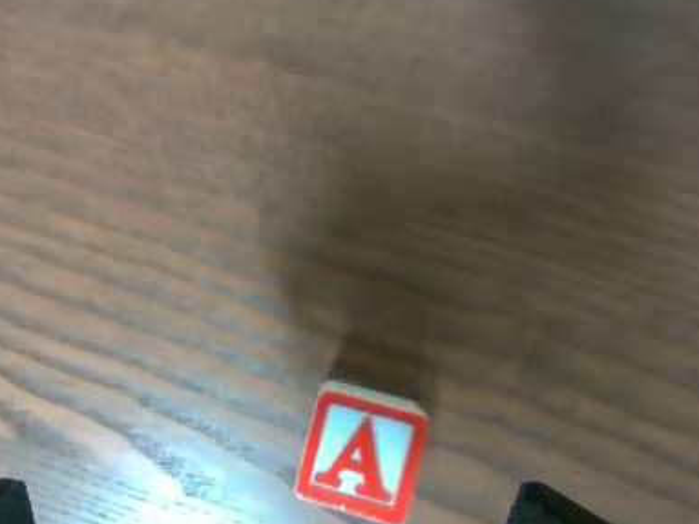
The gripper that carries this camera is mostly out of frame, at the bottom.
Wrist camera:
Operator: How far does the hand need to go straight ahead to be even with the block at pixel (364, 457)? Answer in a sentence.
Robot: The remaining forward travel before the fingers are even with the block at pixel (364, 457) is 0.049 metres.
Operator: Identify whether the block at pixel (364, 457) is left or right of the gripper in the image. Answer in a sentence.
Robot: The lateral correction needed for the block at pixel (364, 457) is to the right.
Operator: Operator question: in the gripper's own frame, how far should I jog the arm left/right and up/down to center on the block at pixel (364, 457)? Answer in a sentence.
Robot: Aligning the claw with the block at pixel (364, 457) in the gripper's own frame takes 0.027 metres right and 0.031 metres down.
